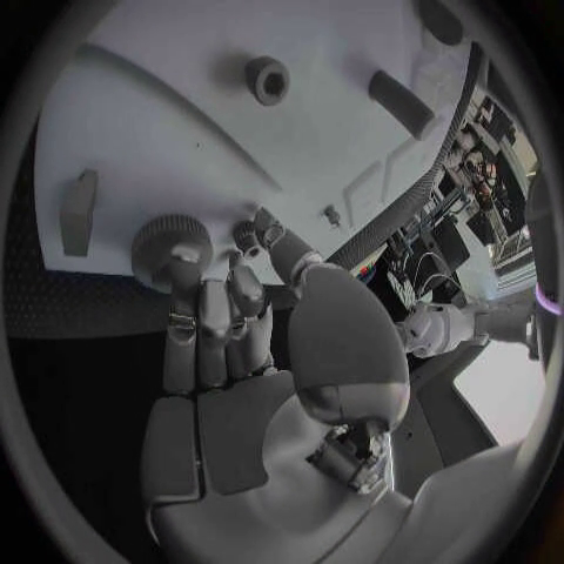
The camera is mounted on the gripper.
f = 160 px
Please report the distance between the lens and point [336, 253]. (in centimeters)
34.1 cm
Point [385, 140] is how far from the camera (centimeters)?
10.6 cm
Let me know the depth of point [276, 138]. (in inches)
2.6 in
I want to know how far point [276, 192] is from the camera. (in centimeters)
11.3 cm
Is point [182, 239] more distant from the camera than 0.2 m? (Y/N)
N
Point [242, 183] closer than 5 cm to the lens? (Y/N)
N
